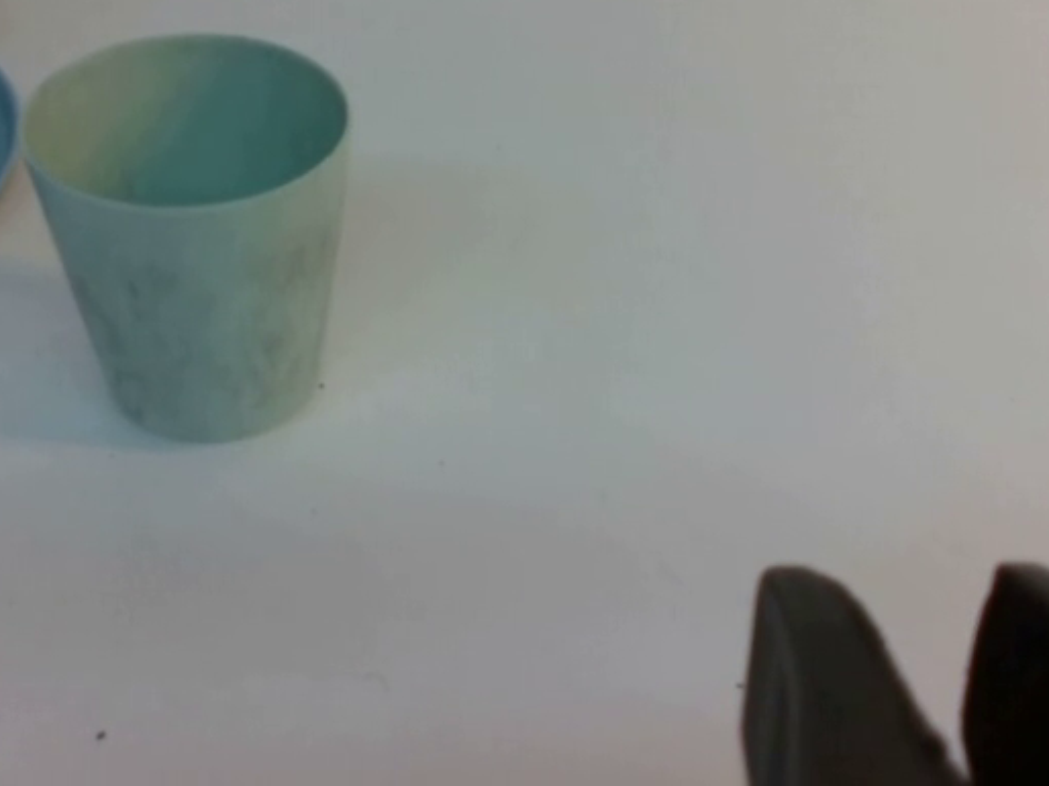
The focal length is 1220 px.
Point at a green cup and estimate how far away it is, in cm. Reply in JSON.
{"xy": [188, 154], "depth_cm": 33.6}
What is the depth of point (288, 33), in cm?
50.5
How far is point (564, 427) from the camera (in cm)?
33.6
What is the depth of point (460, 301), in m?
0.376
